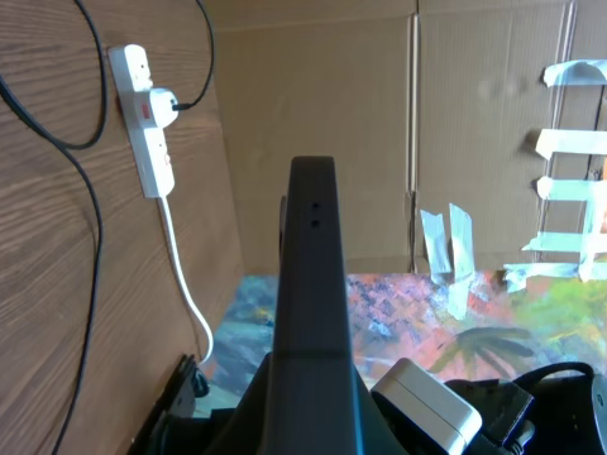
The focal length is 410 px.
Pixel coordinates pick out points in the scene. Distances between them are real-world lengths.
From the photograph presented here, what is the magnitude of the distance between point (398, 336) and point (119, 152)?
87.2 centimetres

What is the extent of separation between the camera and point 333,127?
93.8 centimetres

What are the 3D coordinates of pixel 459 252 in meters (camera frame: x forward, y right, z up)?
(1.015, 0.391, -0.062)

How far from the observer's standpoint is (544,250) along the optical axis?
991 millimetres

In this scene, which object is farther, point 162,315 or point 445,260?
point 445,260

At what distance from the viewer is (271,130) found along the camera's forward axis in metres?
0.96

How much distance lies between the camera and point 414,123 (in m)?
0.91

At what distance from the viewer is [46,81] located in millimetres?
424

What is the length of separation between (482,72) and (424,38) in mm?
145

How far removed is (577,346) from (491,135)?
2.123ft

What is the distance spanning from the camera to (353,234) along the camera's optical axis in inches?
40.51

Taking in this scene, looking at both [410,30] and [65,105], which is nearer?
[65,105]

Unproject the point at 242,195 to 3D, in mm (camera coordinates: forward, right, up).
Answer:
(1025, -151, 80)

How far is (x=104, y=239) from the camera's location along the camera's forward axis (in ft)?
1.67

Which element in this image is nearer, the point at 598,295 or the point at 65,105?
the point at 65,105

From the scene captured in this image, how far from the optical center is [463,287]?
1.05m

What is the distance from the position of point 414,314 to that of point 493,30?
0.70 meters
